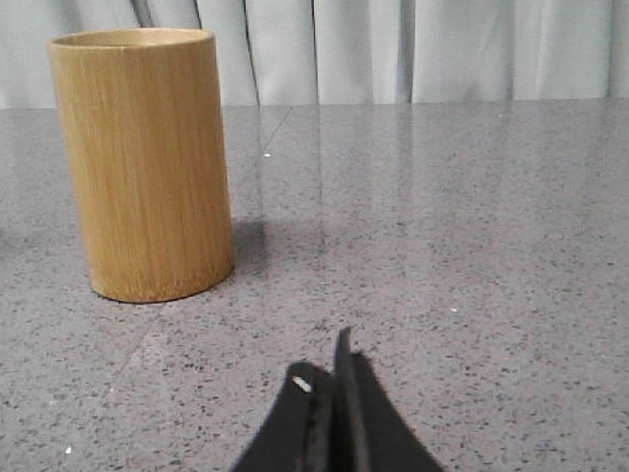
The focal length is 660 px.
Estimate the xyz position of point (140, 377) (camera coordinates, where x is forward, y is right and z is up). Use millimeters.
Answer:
(286, -75, -61)

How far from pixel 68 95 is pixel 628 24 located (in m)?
0.61

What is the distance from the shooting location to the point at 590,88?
28.46 inches

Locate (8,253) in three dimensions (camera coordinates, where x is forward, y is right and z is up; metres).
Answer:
(0.415, -0.191, -0.011)

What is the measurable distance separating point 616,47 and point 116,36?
1.840 ft

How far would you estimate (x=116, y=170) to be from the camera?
0.32m

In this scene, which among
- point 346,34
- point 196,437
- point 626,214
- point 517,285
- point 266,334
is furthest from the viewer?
point 346,34

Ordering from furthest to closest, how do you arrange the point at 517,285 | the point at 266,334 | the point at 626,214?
1. the point at 626,214
2. the point at 517,285
3. the point at 266,334

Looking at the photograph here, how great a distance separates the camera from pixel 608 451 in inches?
9.14

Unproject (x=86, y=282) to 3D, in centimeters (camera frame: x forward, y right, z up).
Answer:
(37.1, -12.8, -2.6)

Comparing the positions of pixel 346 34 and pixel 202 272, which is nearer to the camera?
pixel 202 272

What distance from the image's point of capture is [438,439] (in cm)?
24.1

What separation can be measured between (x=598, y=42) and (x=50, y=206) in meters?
0.57

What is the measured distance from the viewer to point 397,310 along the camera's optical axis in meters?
0.33

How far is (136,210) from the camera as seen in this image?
1.063ft

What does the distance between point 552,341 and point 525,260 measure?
0.276 ft

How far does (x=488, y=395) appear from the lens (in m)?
0.26

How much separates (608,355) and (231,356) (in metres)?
0.16

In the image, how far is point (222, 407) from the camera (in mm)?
265

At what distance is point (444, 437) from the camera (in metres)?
0.24

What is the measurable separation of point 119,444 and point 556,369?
17.8 centimetres

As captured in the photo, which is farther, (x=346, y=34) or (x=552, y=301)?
(x=346, y=34)

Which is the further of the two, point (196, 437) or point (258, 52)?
point (258, 52)
